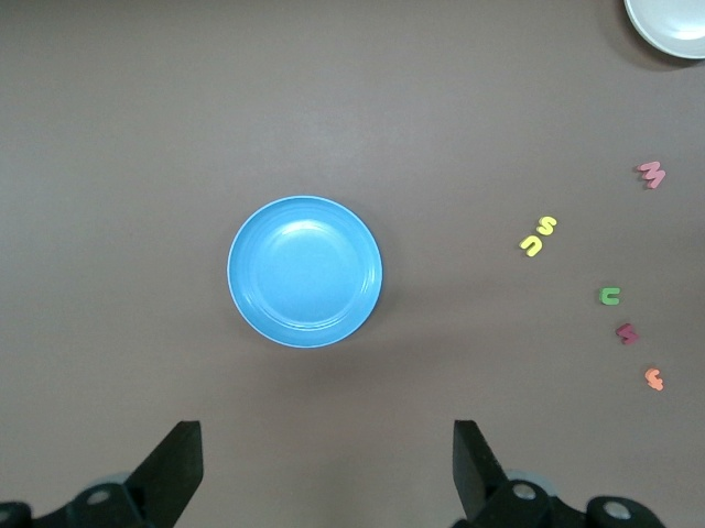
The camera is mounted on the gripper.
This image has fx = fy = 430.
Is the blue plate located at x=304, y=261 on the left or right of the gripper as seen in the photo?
Left

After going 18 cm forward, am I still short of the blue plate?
Yes

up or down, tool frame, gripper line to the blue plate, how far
Up 4 cm

